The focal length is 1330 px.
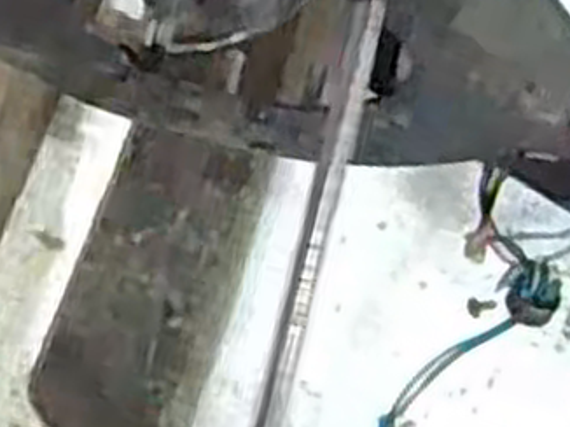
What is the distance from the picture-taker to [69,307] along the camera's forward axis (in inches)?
16.51

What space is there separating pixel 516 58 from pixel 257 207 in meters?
0.129

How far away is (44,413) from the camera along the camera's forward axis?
410 mm

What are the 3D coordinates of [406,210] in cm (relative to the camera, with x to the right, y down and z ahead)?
(4.0, -0.1, 43.9)

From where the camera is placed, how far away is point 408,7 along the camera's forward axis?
0.321m

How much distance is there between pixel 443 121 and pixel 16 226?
0.464ft

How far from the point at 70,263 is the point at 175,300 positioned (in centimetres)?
3.5

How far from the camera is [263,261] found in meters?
0.428

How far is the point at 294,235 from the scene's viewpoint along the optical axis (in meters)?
0.429

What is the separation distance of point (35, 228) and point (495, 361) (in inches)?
6.01

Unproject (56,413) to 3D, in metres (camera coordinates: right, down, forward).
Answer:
(-0.071, 0.062, 0.411)

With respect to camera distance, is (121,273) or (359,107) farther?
(121,273)

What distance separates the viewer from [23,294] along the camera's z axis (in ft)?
1.369

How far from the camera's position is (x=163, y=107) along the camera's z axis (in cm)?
40.7

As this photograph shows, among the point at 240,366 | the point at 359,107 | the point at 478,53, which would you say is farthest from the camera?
the point at 240,366

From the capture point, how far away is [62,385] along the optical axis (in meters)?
0.413

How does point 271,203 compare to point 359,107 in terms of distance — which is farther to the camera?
point 271,203

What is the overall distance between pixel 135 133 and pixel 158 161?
0.039 ft

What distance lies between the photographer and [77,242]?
0.423 meters

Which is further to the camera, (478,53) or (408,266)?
(408,266)

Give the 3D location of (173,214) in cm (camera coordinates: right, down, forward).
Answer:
(-3.6, 0.0, 43.0)

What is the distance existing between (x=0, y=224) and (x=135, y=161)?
4.8 cm

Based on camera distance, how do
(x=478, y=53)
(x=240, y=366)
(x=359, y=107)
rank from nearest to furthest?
(x=478, y=53) → (x=359, y=107) → (x=240, y=366)
